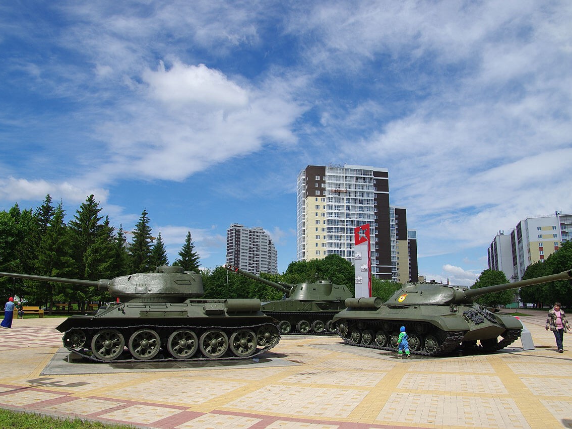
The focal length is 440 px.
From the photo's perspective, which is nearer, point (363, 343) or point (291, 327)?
point (363, 343)

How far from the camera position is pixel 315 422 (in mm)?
6588

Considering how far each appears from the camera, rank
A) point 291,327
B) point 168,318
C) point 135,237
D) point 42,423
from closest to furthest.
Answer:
1. point 42,423
2. point 168,318
3. point 291,327
4. point 135,237

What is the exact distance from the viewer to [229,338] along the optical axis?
1339 centimetres

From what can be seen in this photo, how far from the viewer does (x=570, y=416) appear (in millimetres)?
6952

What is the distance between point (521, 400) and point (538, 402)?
0.28 metres

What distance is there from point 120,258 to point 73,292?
8.95 metres

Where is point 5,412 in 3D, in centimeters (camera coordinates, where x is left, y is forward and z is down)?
(421, 660, 297)

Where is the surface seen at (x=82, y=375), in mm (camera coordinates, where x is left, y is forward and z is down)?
(4881, 10554, 3870)

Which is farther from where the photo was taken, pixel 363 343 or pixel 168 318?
pixel 363 343

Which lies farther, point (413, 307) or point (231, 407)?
point (413, 307)

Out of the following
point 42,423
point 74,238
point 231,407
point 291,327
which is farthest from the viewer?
point 74,238

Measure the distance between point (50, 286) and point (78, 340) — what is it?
106 feet

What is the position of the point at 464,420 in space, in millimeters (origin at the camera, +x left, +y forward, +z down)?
(-2765, 6791, 3179)

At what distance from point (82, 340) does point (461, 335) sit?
37.7 ft

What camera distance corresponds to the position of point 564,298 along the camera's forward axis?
59461 millimetres

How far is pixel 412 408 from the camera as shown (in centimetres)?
753

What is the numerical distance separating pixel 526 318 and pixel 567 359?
1577 inches

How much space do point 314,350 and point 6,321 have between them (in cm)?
1659

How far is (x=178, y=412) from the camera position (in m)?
7.16

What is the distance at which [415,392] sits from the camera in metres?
8.78

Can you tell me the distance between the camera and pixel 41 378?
33.0 feet

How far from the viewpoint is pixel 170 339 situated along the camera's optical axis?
12708 millimetres
